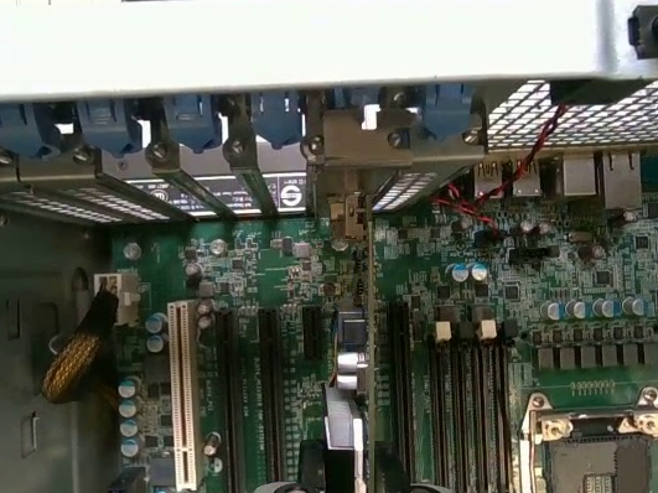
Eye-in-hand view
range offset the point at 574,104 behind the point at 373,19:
2.9 cm
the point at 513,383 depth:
23.7 cm
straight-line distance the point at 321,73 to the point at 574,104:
6.5 cm
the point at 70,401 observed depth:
17.8 cm
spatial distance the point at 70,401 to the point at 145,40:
14.9 cm
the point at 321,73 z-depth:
8.6 cm
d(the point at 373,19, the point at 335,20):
0.7 cm
